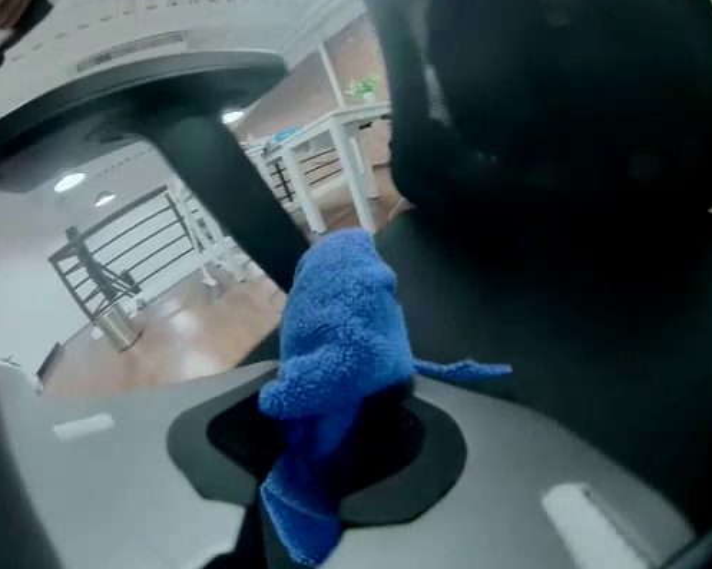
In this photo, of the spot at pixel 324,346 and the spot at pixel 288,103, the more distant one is the spot at pixel 288,103.
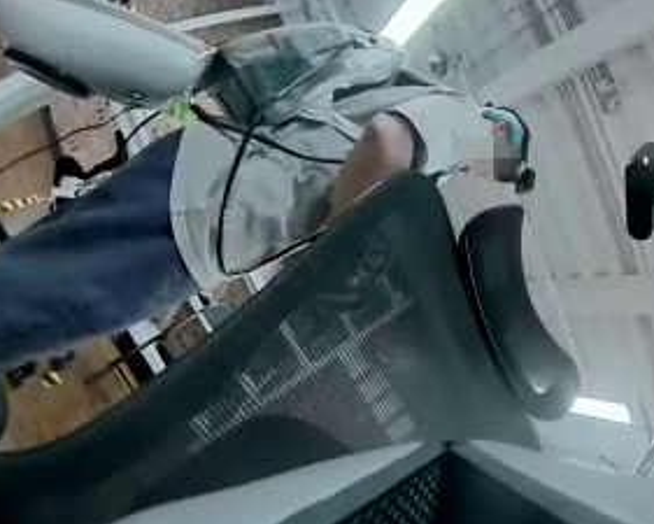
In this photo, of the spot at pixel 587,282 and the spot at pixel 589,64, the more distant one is the spot at pixel 587,282.
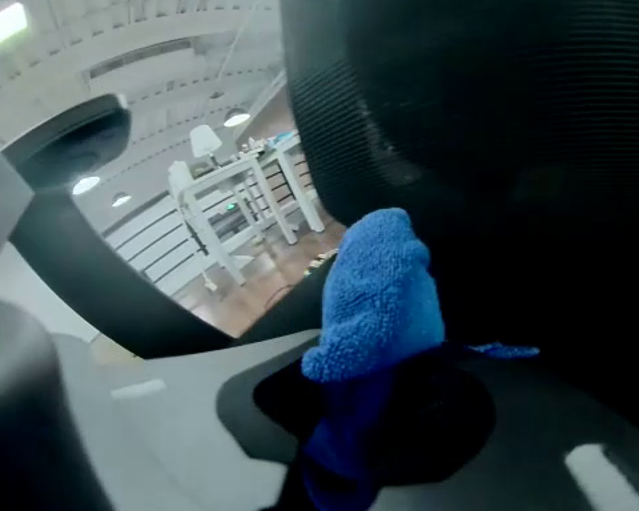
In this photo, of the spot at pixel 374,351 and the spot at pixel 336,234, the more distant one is the spot at pixel 336,234.
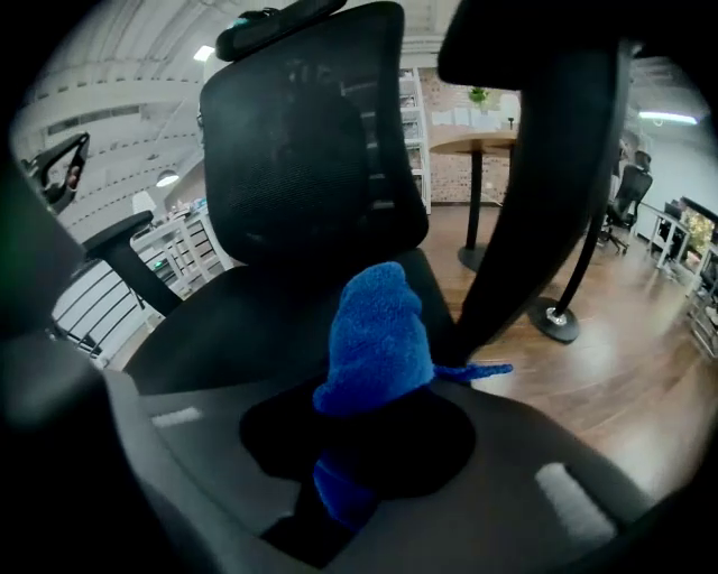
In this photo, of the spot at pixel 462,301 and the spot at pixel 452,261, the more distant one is the spot at pixel 452,261.
